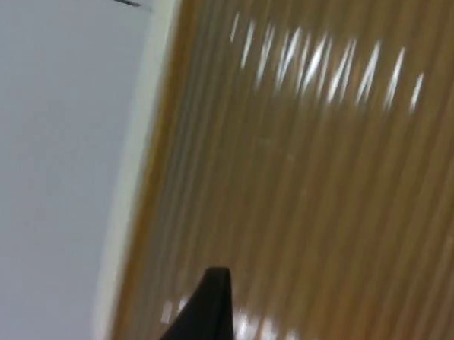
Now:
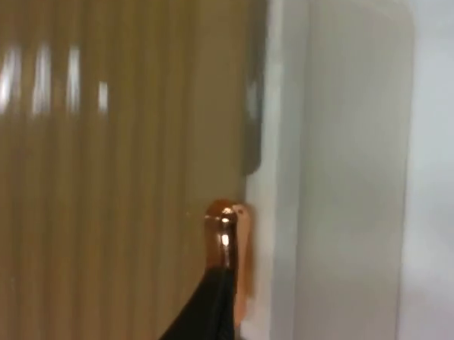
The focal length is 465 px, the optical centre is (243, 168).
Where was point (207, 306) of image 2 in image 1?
on the gripper
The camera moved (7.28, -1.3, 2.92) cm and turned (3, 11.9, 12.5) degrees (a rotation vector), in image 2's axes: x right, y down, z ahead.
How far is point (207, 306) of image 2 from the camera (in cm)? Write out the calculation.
Match in image 1: it moves with the camera, so can't triangulate
Estimated depth ≈ 9.5 cm
